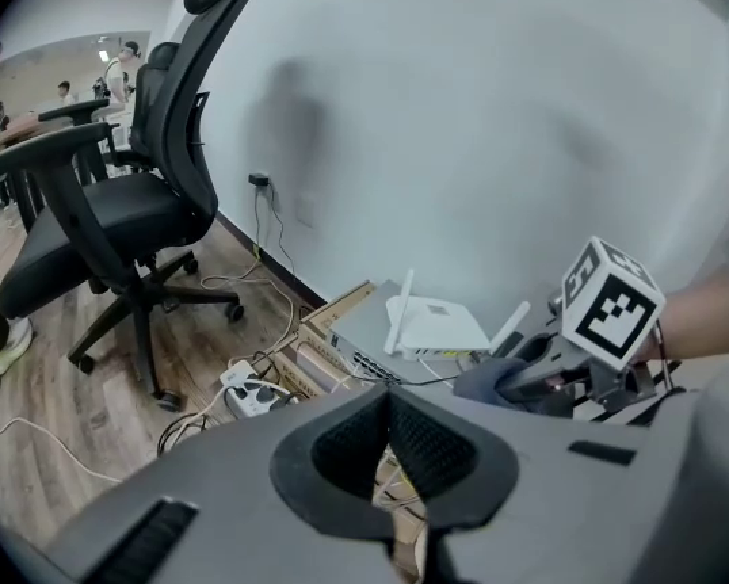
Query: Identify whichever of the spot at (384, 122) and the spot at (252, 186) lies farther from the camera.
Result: spot at (252, 186)
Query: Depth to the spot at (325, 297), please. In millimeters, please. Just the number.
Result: 769
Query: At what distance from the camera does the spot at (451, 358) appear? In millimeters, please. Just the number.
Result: 310
